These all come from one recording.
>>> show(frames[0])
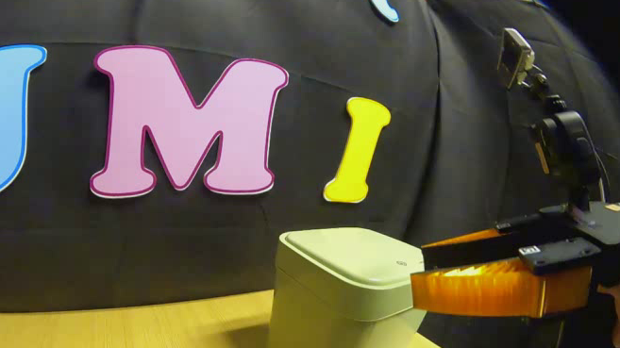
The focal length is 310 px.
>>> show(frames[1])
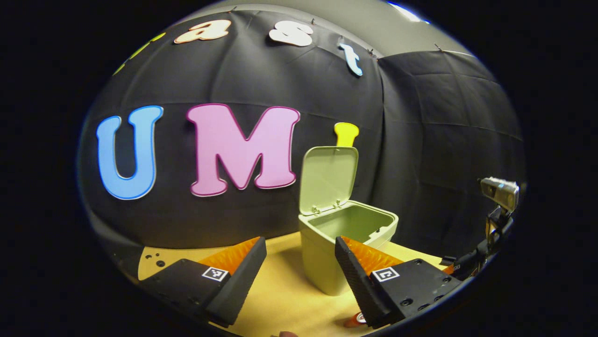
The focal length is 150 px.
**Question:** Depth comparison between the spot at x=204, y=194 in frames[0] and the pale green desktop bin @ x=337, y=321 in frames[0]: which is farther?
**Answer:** the spot at x=204, y=194 in frames[0]

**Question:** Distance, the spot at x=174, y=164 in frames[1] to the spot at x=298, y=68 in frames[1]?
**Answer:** 56.3 centimetres

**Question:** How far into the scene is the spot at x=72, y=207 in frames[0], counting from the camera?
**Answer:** 37.2 centimetres

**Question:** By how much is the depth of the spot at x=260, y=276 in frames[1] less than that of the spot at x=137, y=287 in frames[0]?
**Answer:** 12.1 centimetres

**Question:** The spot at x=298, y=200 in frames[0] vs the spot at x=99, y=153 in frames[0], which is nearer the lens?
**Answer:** the spot at x=99, y=153 in frames[0]

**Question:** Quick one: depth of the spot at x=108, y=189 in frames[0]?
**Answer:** 40.4 centimetres

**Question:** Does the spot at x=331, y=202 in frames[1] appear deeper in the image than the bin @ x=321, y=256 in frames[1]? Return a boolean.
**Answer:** true

